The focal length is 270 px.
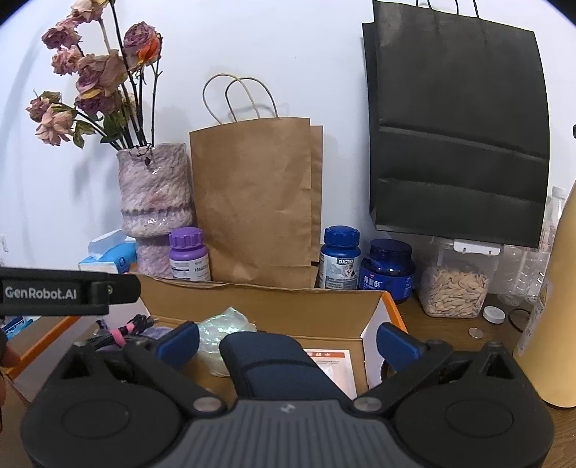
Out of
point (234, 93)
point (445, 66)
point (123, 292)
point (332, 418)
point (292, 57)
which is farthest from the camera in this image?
point (234, 93)

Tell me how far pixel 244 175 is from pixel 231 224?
78 millimetres

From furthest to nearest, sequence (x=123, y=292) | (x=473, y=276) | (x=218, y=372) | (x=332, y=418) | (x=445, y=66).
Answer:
1. (x=473, y=276)
2. (x=445, y=66)
3. (x=218, y=372)
4. (x=123, y=292)
5. (x=332, y=418)

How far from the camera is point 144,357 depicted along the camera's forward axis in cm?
7.0

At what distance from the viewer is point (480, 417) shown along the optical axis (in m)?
0.039

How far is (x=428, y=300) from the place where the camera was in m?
0.348

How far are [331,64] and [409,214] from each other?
0.897ft

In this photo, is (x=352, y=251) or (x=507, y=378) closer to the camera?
(x=507, y=378)

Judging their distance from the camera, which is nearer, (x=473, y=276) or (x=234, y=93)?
(x=473, y=276)

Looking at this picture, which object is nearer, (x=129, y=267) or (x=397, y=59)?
(x=397, y=59)

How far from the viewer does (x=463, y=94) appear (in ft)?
0.842

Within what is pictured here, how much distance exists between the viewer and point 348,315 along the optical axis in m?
0.294

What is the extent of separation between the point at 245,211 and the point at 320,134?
16.2cm

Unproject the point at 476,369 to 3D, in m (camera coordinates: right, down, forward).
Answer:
(0.057, 0.039, 0.059)

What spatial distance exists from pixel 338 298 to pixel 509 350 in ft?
0.846

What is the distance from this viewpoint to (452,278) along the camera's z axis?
32.2cm

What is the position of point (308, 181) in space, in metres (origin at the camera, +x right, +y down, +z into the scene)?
(0.029, -0.074, 0.381)

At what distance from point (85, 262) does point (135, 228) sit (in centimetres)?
14.7

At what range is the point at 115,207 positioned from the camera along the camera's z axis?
0.556 m

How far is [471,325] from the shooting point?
315mm

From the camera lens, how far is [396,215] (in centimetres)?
31.1

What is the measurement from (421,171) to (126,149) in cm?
42.2

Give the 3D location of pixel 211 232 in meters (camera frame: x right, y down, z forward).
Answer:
(-0.127, -0.003, 0.441)
